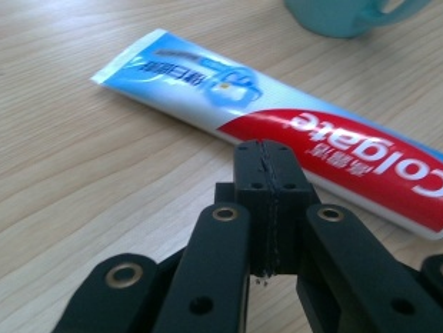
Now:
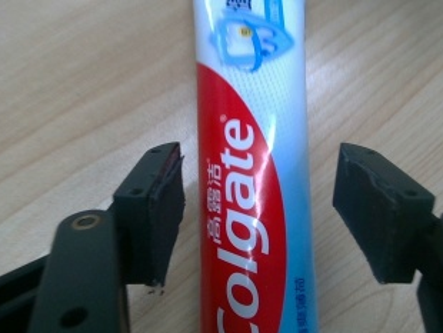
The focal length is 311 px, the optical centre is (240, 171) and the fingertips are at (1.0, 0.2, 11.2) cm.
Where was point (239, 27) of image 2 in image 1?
[219, 87]
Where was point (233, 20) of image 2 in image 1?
[210, 87]
